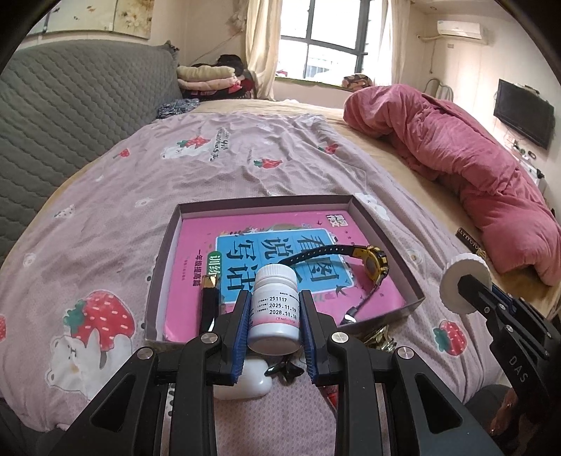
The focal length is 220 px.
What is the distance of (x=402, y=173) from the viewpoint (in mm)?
619

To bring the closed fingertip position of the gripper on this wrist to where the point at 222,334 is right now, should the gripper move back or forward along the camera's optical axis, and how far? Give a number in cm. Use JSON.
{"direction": "back", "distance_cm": 4.7}

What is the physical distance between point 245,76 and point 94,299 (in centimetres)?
257.7

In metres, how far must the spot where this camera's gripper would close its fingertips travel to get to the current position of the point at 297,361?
0.11

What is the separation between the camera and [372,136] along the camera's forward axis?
0.87 metres

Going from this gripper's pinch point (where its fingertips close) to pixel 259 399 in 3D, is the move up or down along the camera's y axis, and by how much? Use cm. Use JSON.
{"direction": "down", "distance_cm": 11.2}

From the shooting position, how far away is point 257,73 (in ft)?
6.36

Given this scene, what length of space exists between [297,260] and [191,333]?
153mm

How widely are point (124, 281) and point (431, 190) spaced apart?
80.1 cm

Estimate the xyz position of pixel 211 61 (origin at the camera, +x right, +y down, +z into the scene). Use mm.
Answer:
(-774, -2101, 1810)

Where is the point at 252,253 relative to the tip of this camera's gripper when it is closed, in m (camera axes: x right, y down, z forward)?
(-0.032, -0.018, 0.157)

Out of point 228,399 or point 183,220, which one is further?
point 183,220

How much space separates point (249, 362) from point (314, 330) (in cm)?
12.6

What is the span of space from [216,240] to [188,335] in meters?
0.14

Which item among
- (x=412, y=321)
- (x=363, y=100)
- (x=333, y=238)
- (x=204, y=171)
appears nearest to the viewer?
(x=412, y=321)

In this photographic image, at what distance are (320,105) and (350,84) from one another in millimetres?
535

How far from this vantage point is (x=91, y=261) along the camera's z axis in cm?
23.6

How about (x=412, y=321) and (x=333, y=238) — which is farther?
(x=333, y=238)

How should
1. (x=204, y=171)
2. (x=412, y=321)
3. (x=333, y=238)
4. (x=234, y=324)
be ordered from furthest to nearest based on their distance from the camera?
(x=204, y=171) → (x=333, y=238) → (x=412, y=321) → (x=234, y=324)

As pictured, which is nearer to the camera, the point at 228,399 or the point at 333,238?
the point at 228,399

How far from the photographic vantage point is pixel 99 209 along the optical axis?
32.5cm

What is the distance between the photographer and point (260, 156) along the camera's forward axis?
541 mm

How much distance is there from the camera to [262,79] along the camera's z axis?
197.1 cm

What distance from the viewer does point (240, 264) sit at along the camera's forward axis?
0.892 ft

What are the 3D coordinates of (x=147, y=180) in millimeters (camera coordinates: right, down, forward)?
(-297, -136, 418)

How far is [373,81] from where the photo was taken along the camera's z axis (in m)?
2.31

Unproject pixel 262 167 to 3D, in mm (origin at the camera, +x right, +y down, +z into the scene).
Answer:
(-35, -174, 493)
